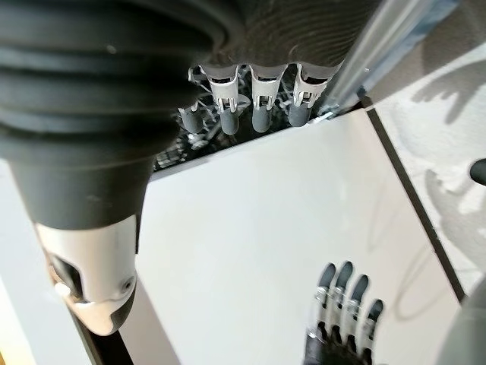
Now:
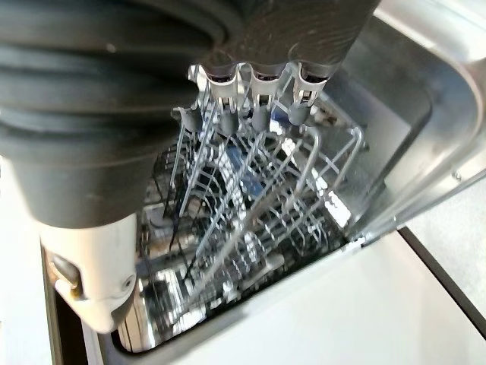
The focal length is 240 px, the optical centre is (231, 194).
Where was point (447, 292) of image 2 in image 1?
[397, 169]
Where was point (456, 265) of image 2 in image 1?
[412, 146]
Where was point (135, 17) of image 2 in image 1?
on the gripper
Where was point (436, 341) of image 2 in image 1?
[376, 203]
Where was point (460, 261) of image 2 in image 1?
[416, 143]
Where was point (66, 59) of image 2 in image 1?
on the gripper
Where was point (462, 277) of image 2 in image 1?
[413, 157]
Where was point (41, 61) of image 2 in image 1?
on the gripper
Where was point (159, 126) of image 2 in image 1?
on the gripper
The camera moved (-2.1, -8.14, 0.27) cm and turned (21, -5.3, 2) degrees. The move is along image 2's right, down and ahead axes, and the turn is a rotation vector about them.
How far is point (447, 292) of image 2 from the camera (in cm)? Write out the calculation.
Same point in image 1: (397, 169)
Lens distortion: small
Without the rotation = (397, 169) rotated by (-21, 5.3, -2) degrees = (438, 253)
Disparity in y = 253 - 292 = -39 px
Pixels from centre = 253 - 194 = 59 px
Depth = (focal length * move down - pixels from centre * move ahead) / disparity = (240 * (-8.14) - 59 * 0.27) / (-39) = (-1953.6 - 15.93) / (-39) = -1969.53 / (-39) = 50.5 cm
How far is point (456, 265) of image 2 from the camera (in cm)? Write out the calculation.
Same point in image 1: (412, 146)
Lens distortion: small
Without the rotation = (412, 146) rotated by (-21, 5.3, -2) degrees = (447, 228)
Disparity in y = 228 - 265 = -37 px
Pixels from centre = 228 - 194 = 34 px
Depth = (focal length * move down - pixels from centre * move ahead) / disparity = (240 * (-8.14) - 34 * 0.27) / (-37) = (-1953.6 - 9.18) / (-37) = -1962.78 / (-37) = 53.0 cm
